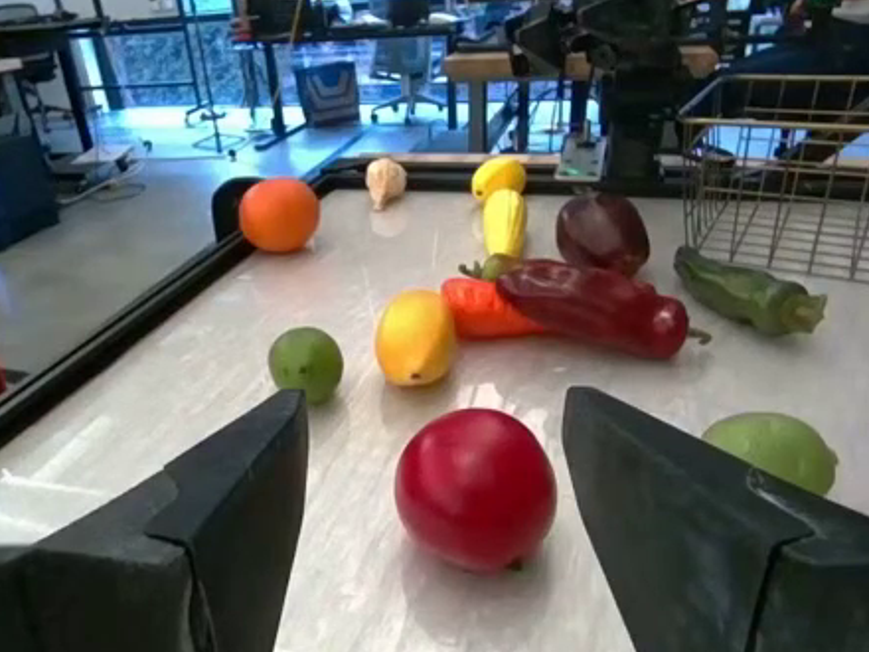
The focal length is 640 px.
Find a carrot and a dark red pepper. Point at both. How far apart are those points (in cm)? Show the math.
Carrot: pixel (490, 321), depth ~ 43.9 cm
Dark red pepper: pixel (595, 305), depth ~ 40.8 cm
Offset across the image ~ 6.2 cm
Depth offset = 43.9 - 40.8 = 3.1 cm
Distance = sqrt(offset across the image**2 + depth offset**2) = sqrt(6.2**2 + 3.1**2) = 6.9 cm
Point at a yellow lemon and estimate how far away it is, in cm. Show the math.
Location: (415, 342)
Edges: (376, 337), (455, 337)
Size in the image = 455 - 376 = 79 px
Real size ~ 4.9 cm
Distance from the camera = focal length * real size / size in the image = 640 * 4.9 / 79 = 39.7 cm
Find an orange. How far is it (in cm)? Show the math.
Location: (279, 212)
Edges: (239, 215), (318, 215)
Size in the image = 318 - 239 = 79 px
Real size ~ 7.4 cm
Distance from the camera = focal length * real size / size in the image = 640 * 7.4 / 79 = 59.9 cm
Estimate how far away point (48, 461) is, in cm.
37.2
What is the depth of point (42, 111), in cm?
408.5
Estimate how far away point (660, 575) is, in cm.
7.6
